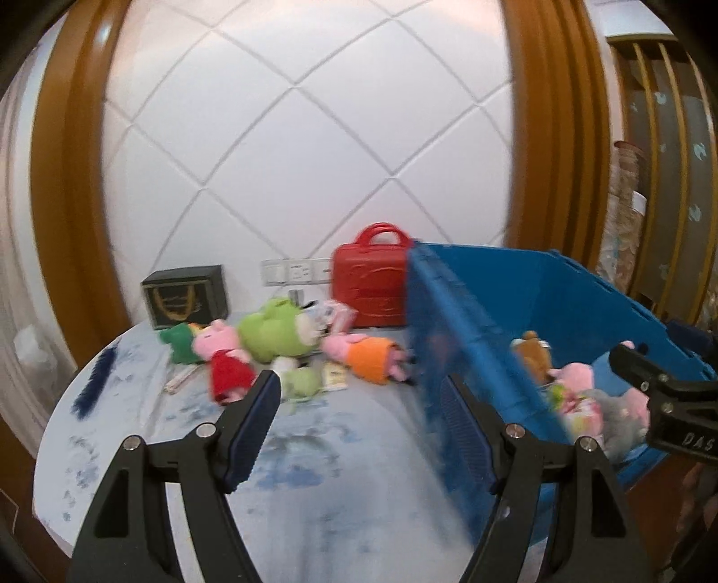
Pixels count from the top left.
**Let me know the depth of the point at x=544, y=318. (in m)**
0.612 meters.

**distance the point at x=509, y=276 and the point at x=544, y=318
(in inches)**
6.2 inches.

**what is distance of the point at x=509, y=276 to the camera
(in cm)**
62.0 centimeters.

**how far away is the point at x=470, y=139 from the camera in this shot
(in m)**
0.746 meters.

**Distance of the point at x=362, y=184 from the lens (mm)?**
785 millimeters.

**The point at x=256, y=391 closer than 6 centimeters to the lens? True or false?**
False.

